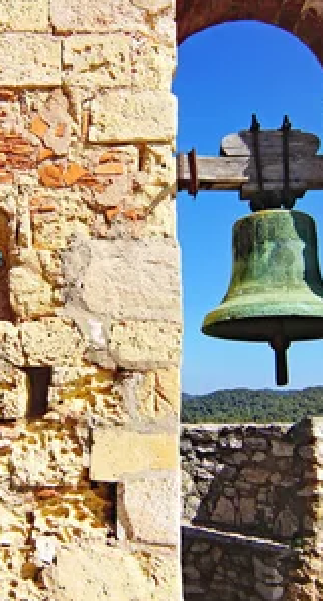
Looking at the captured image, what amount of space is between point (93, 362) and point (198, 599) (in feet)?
12.6

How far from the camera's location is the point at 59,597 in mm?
2746

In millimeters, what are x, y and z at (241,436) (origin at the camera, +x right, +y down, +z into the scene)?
(759, 1317, 6493)

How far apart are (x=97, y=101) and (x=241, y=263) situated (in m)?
1.08

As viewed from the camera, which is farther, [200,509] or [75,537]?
[200,509]

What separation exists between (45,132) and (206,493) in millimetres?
4561

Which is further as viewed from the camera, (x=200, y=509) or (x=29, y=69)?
(x=200, y=509)

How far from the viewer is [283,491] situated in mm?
6142

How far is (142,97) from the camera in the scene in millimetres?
3089

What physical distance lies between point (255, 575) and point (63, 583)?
330 centimetres

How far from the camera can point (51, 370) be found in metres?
2.92

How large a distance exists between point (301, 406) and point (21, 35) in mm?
8827

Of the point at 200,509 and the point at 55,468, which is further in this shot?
the point at 200,509

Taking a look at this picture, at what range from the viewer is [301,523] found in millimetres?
5886

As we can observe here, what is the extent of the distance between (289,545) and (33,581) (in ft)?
11.7

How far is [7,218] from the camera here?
3.02 m

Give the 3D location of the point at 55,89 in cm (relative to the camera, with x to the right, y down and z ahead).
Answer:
(-51, -100, 310)

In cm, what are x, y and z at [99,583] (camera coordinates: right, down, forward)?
(-26, 118, 275)

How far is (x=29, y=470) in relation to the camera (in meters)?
2.84

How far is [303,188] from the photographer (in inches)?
145

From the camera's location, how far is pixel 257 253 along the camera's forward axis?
11.0 feet
